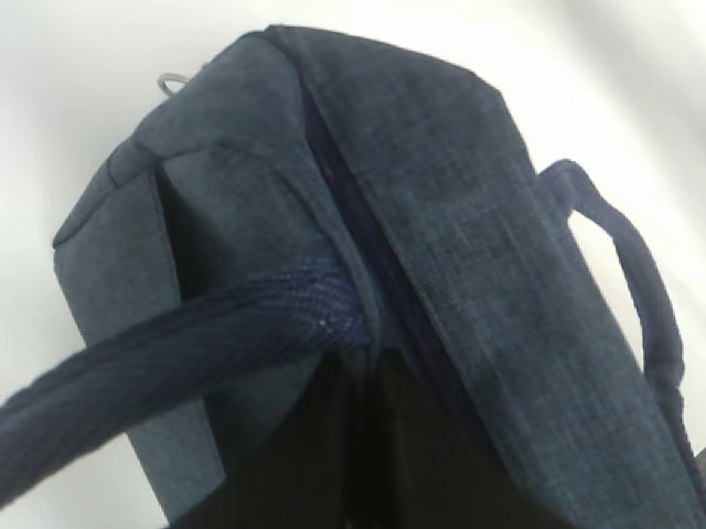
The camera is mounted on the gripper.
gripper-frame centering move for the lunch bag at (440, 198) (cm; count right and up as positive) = +1.8, +3.9
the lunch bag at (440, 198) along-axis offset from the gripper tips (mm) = 19
